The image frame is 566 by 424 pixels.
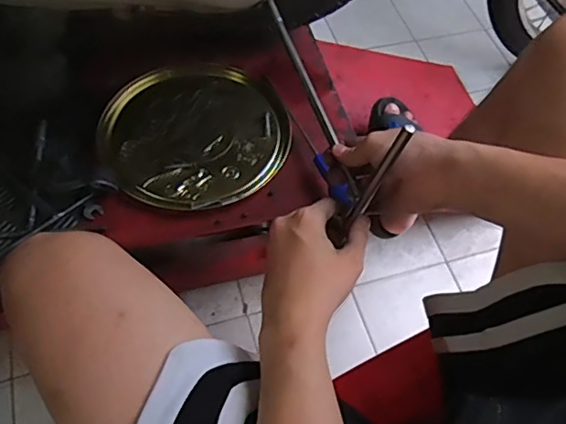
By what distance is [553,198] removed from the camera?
1.231 feet

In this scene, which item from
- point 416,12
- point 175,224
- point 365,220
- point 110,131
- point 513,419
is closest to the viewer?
point 513,419

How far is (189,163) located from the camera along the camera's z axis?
740 mm

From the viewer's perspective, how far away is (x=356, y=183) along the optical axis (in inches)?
19.65

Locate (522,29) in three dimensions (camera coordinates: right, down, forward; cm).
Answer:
(55.1, -41.9, 122.0)

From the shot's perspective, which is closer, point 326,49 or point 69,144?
point 69,144

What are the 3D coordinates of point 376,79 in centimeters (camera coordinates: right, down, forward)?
(19.7, -27.9, 112.7)

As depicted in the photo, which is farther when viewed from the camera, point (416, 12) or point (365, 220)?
point (416, 12)

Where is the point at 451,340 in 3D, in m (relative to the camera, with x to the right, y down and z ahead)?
(0.155, 0.118, 0.491)

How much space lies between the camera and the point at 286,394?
35.2 centimetres

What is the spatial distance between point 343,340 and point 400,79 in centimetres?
58.6

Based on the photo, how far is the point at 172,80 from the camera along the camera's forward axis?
80.6cm

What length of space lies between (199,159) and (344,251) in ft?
1.228

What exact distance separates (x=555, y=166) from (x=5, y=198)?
25.16 inches

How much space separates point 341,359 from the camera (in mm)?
916

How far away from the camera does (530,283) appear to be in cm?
42.6

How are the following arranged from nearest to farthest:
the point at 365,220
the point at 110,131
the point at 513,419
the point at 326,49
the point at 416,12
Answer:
the point at 513,419, the point at 365,220, the point at 110,131, the point at 326,49, the point at 416,12

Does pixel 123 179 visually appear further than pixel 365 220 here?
Yes

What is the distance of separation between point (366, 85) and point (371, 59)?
0.101 metres

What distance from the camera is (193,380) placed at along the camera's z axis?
376 millimetres

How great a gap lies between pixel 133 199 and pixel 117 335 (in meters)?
0.341

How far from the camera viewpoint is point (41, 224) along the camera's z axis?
0.670 m

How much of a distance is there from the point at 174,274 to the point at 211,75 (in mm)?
361
